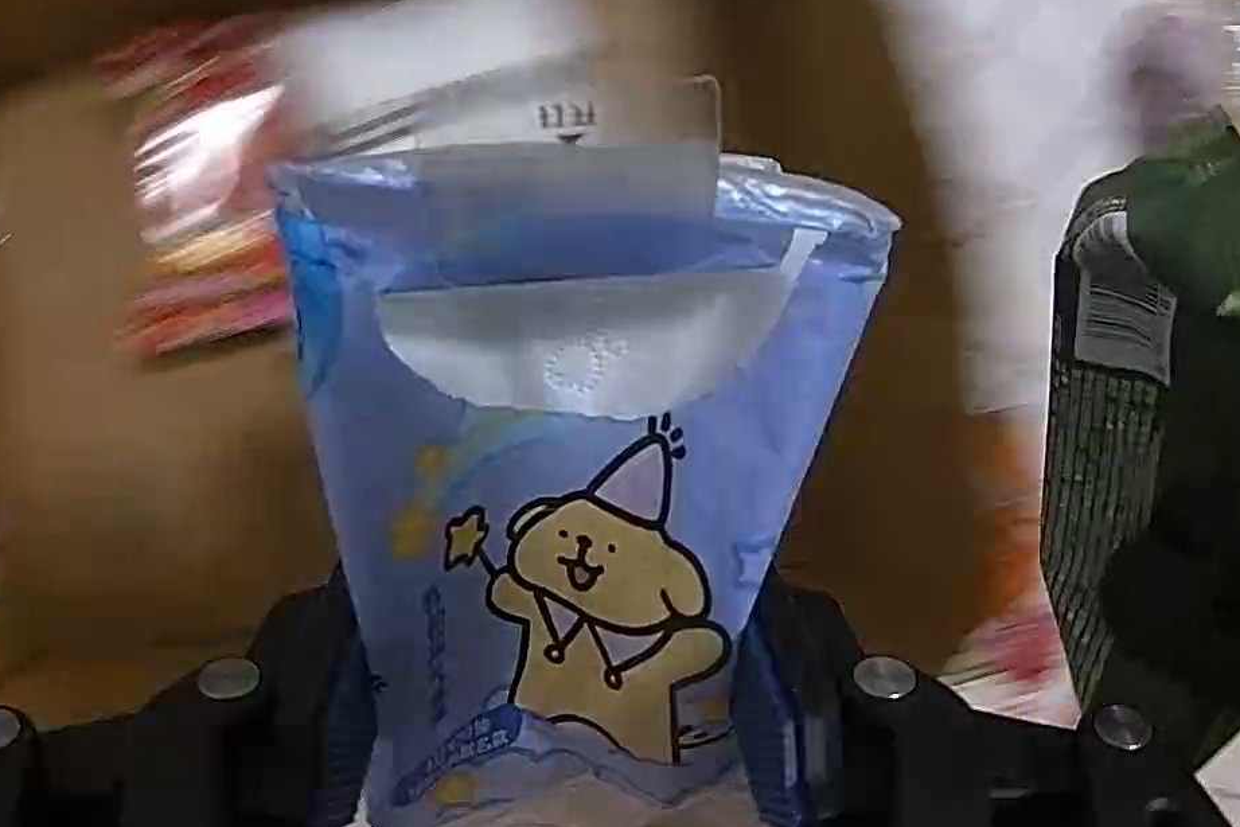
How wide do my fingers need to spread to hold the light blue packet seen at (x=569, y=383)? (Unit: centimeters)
5.5 cm
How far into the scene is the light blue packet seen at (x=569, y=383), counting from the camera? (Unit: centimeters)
8.4 cm
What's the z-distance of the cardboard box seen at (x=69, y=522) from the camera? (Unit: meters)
0.278 m
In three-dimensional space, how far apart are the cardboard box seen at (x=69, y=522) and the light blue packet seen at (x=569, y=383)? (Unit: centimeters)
28.5 cm
